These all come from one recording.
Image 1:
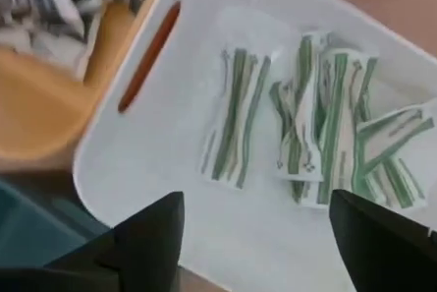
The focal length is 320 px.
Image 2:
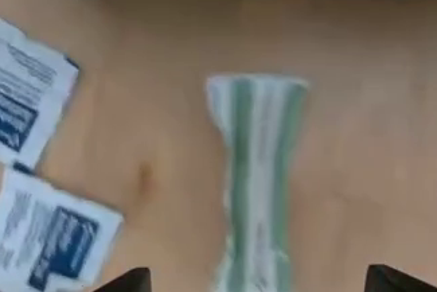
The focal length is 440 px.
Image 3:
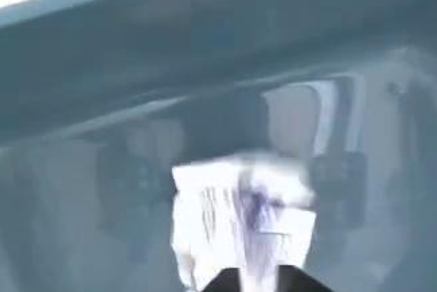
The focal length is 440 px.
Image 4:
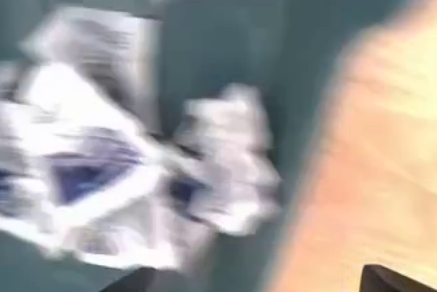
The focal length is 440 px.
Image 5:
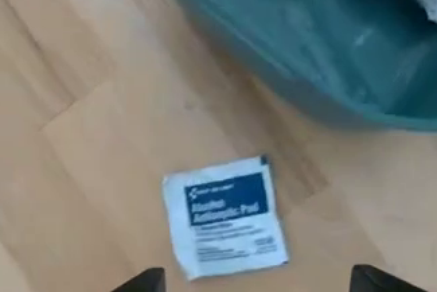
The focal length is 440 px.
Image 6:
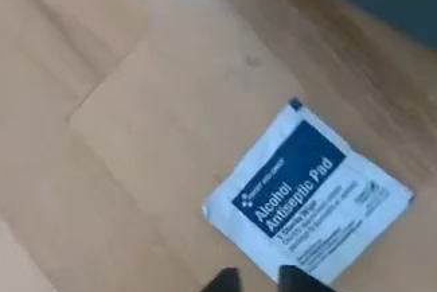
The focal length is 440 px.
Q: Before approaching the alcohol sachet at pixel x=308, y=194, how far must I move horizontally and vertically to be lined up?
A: Needs 18 millimeters to the right and 12 millimeters up to point at the alcohol sachet at pixel x=308, y=194.
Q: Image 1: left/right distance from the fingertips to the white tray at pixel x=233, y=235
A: Should be 5 millimeters to the left.
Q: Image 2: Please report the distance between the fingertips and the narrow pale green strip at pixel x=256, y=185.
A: Around 59 millimeters, I'd say.
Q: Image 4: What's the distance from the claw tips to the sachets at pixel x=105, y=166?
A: I estimate 75 millimeters.
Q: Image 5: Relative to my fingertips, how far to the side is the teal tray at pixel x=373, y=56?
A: 57 millimeters to the right or so.
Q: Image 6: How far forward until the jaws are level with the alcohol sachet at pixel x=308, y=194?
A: That'd be 32 millimeters.
